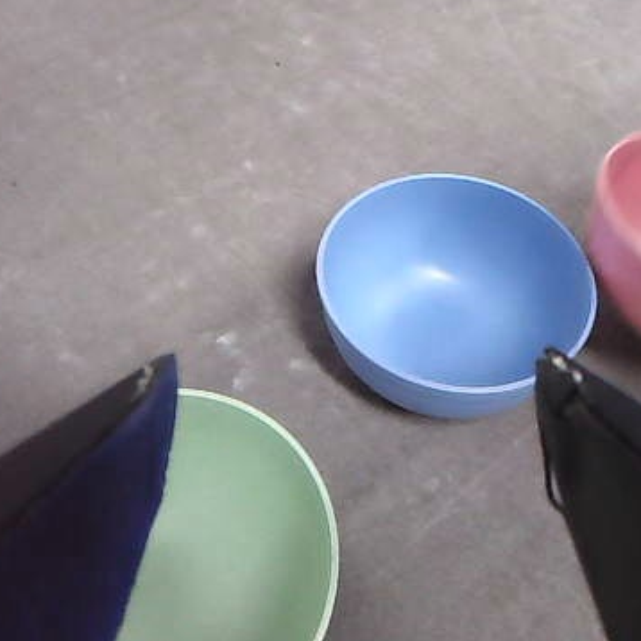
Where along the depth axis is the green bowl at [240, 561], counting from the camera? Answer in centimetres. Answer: 38.1
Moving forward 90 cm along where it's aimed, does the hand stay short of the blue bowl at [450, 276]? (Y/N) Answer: N
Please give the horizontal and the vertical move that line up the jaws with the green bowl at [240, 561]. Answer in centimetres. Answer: left: 5.5 and down: 21.4
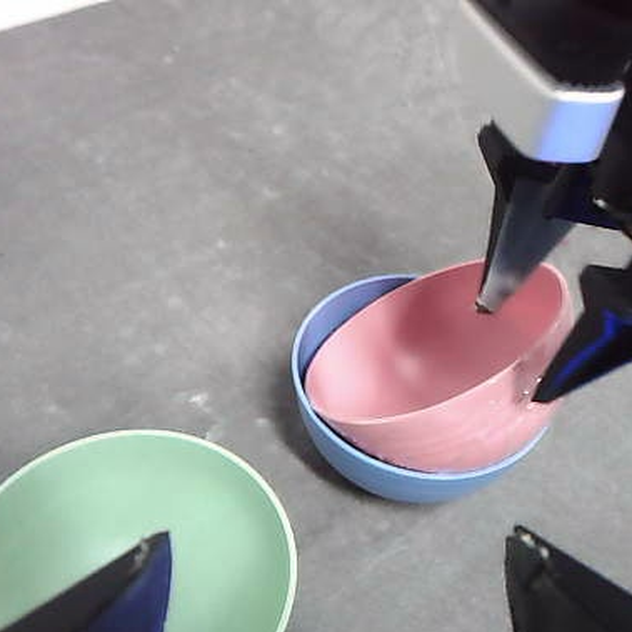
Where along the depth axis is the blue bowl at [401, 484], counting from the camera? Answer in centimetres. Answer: 39.3
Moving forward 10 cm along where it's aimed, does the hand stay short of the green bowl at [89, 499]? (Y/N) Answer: Y
